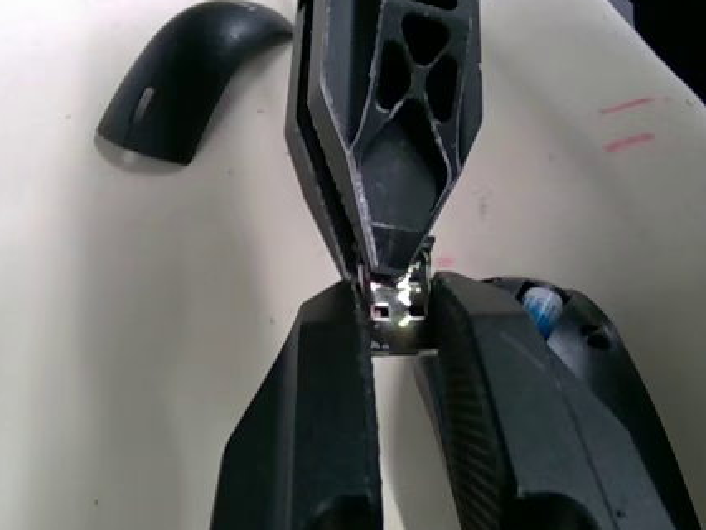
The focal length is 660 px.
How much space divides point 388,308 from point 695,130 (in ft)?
0.705

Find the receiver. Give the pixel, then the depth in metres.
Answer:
(390, 317), 0.096 metres

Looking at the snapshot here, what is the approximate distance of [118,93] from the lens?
0.305 metres

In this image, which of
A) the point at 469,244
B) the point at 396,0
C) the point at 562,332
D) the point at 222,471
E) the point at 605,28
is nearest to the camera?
the point at 222,471

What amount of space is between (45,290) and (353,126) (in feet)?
0.683

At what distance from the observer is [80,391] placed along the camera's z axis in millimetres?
230

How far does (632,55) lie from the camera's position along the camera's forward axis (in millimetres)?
287

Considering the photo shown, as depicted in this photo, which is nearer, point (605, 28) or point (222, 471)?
point (222, 471)

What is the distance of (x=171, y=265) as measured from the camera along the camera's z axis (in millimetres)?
257

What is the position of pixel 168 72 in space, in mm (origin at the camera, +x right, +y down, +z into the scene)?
(-87, -90, 298)

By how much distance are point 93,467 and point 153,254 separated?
8.6 cm

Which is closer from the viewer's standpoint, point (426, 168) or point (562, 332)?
point (426, 168)

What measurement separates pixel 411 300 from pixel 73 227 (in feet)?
0.742

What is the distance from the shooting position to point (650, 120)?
0.263m

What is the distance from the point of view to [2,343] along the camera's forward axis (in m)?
0.248

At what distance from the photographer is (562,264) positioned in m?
0.230

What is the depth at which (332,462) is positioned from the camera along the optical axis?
0.063 meters

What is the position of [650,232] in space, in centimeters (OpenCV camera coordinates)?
(10.5, -1.2, 23.2)
